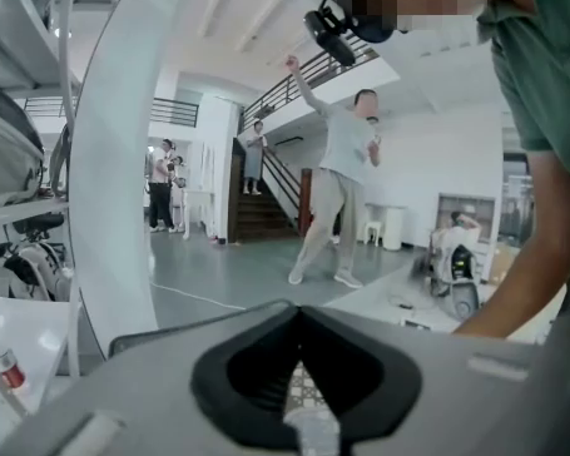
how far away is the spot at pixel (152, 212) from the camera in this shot 10.0 feet
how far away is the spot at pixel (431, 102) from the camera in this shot 7.0 feet
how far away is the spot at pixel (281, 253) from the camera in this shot 8.1 feet
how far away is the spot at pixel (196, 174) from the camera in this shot 12.6 feet
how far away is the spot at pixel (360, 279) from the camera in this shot 6.2 feet
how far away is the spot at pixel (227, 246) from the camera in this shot 8.5 feet
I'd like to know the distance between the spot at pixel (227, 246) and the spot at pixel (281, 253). 2.5 feet
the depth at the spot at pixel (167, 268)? 5.6 feet
